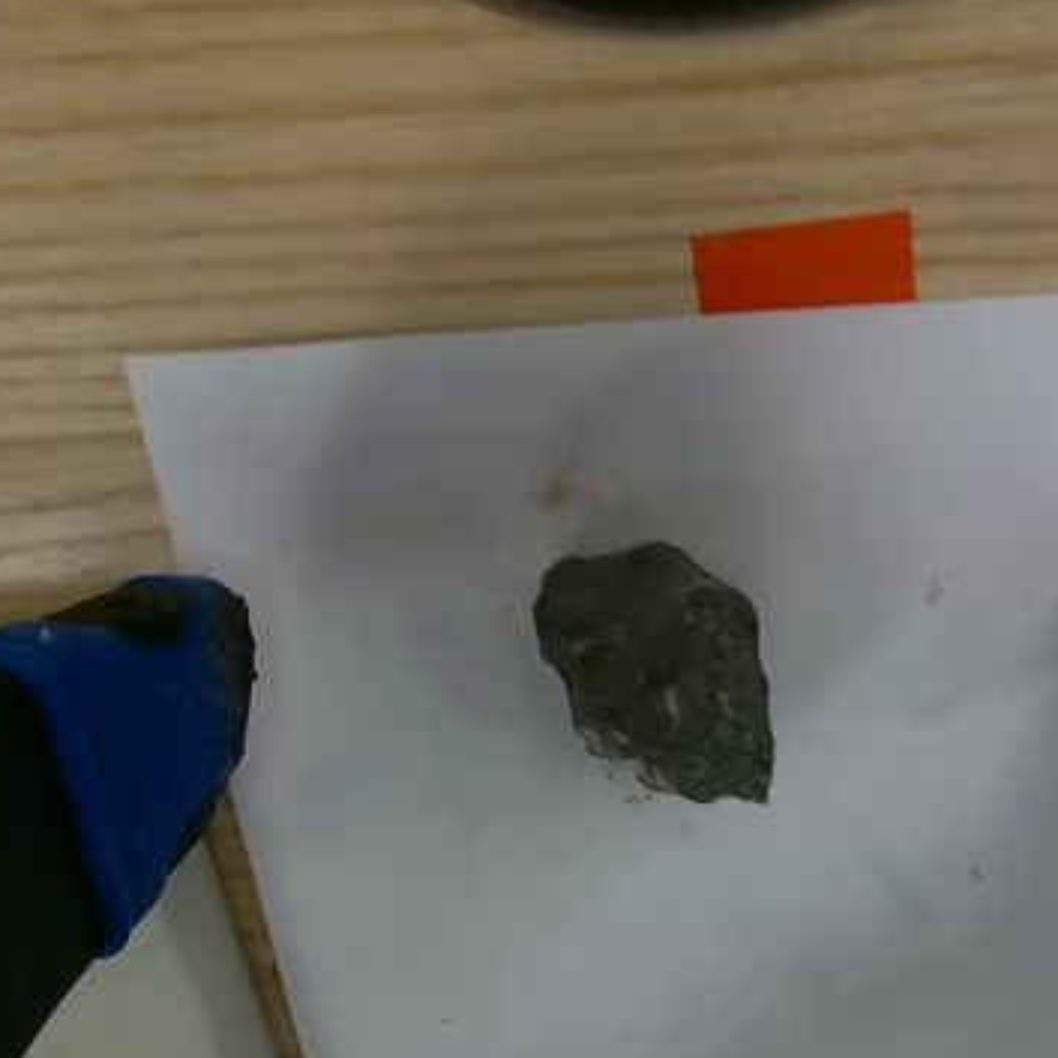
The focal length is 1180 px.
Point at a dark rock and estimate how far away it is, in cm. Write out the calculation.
Location: (648, 639)
Opposite edges: (635, 548), (670, 791)
Apparent size = √((670 - 635)² + (791 - 548)²) = 246 px
Actual size ≈ 2.5 cm
Depth = focal length × actual size / apparent size = 1180 × 2.5 / 246 = 12.0 cm
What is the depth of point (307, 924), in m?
0.150
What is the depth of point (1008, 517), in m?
0.119
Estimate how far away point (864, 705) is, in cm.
13.0
